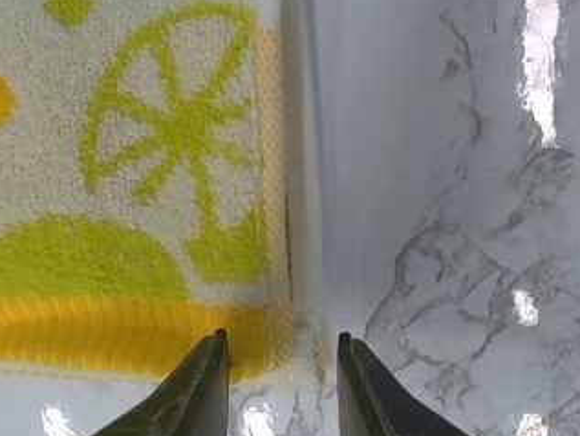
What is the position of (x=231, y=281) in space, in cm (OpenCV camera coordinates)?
(-1.2, 1.3, 15.0)

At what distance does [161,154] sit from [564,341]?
0.09 meters

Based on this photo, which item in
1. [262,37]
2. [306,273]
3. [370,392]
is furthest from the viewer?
[306,273]

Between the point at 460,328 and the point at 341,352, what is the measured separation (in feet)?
0.10

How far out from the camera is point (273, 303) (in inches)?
5.93

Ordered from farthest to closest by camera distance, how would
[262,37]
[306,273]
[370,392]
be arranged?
[306,273]
[262,37]
[370,392]

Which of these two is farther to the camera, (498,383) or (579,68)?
(498,383)

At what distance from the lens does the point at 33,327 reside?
16.3 centimetres

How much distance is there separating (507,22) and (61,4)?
0.263 feet

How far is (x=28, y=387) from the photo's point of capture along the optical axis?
0.603 feet

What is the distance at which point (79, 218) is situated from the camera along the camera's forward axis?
5.89 inches

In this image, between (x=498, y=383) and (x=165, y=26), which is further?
(x=498, y=383)

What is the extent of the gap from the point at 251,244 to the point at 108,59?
45 millimetres

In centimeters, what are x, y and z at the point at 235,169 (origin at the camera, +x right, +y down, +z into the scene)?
(-1.1, -0.9, 14.0)

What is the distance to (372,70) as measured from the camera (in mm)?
134

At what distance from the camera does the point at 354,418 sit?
0.11 m

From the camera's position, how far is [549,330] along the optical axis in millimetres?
150

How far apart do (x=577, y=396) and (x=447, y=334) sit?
1.28 inches

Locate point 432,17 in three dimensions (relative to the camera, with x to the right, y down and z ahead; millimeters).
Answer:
(25, -35, 128)

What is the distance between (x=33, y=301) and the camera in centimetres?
16.0

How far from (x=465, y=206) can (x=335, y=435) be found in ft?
0.22

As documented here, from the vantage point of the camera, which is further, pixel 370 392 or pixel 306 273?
pixel 306 273

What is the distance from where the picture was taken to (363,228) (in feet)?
0.48
